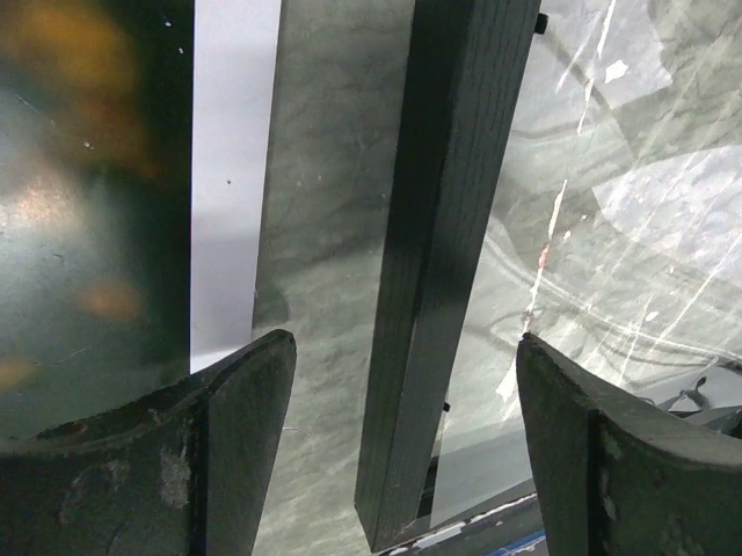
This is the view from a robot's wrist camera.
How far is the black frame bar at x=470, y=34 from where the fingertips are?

Distance is 8.4 cm.

